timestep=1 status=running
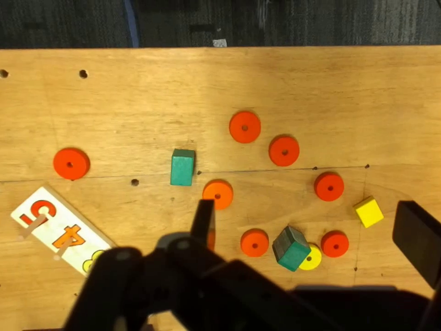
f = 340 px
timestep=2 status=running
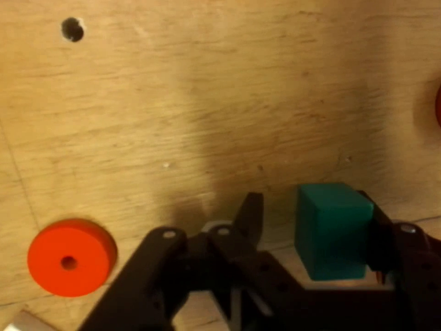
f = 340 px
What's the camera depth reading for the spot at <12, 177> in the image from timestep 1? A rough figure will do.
41 cm.
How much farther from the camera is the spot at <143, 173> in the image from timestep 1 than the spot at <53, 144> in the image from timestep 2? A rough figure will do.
25 cm.
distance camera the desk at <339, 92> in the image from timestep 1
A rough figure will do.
39 cm.
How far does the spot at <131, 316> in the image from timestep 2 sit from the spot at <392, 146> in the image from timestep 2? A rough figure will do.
14 cm.
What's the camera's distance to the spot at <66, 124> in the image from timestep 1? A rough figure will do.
39 cm.
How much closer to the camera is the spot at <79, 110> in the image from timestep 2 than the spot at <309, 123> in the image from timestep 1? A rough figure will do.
24 cm.
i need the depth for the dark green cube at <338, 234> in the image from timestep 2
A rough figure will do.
13 cm.
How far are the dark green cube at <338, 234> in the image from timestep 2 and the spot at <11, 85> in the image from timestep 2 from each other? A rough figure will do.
15 cm.
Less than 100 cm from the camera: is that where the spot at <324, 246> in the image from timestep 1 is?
Yes.
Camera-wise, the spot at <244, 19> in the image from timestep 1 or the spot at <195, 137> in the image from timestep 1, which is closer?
The spot at <195, 137> in the image from timestep 1.
